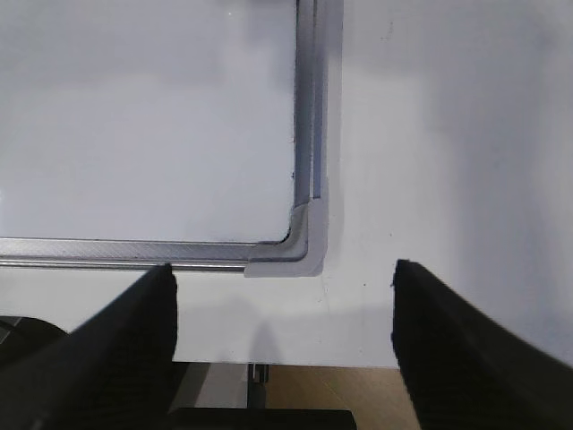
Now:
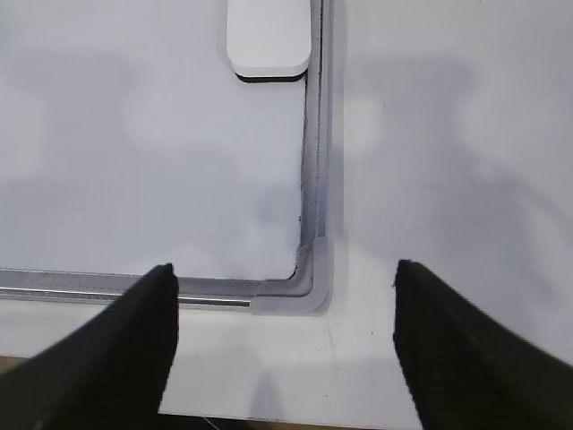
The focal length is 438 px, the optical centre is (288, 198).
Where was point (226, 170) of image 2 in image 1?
[209, 116]
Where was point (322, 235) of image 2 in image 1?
[317, 196]
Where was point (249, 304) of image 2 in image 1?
[244, 269]
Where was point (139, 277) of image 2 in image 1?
[128, 241]
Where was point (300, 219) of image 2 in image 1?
[293, 175]
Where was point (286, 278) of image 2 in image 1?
[280, 240]
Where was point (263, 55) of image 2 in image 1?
out of view
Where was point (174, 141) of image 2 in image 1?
[143, 79]
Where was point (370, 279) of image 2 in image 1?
[364, 233]
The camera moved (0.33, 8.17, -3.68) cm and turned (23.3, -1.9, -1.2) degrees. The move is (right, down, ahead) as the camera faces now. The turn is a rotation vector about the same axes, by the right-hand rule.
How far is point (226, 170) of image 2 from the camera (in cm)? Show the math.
Same point in image 1: (209, 116)
Lens distortion: small
Corrected for the turn = (209, 116) rotated by (-23.3, 1.9, 1.2) degrees = (223, 295)
Disparity in y = 295 - 170 = 125 px
Pixels from centre = 295 - 198 = 97 px
Depth = (focal length * move down - pixels from centre * move ahead) / disparity = (438 * 8.17 - 97 * (-3.68)) / 125 = (3578.46 - (-356.96)) / 125 = 3935.42 / 125 = 31.5 cm
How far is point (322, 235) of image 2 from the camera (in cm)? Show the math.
Same point in image 1: (317, 196)
Lens distortion: small
Corrected for the turn = (317, 196) rotated by (-23.3, 1.9, 1.2) degrees = (333, 385)
Disparity in y = 385 - 235 = 150 px
Pixels from centre = 385 - 198 = 187 px
Depth = (focal length * move down - pixels from centre * move ahead) / disparity = (438 * 8.17 - 187 * (-3.68)) / 150 = (3578.46 - (-688.16)) / 150 = 4266.62 / 150 = 28.4 cm
